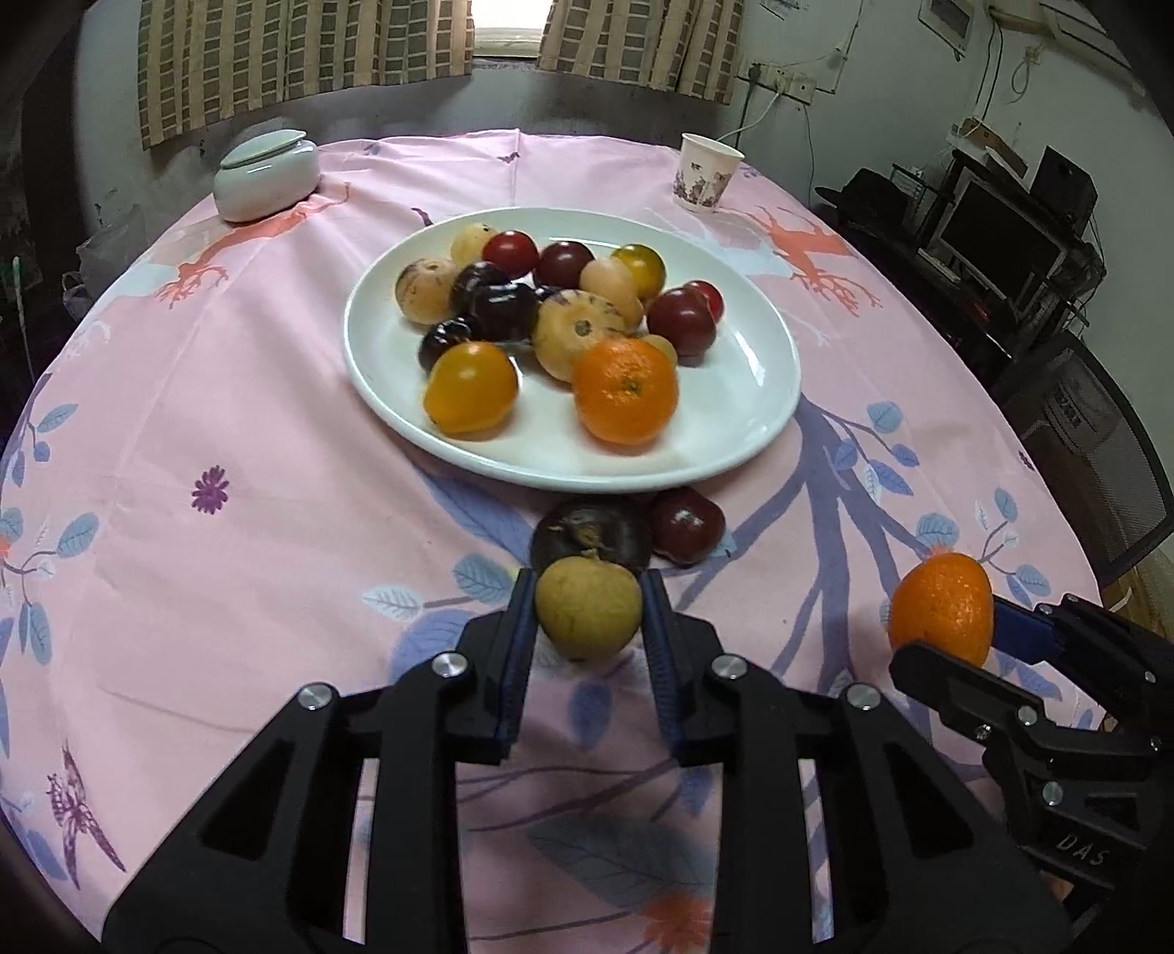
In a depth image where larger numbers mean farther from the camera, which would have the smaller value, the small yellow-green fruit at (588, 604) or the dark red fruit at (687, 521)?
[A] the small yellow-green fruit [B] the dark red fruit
A
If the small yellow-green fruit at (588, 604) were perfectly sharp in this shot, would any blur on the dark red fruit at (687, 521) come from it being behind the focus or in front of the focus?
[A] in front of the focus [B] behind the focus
B
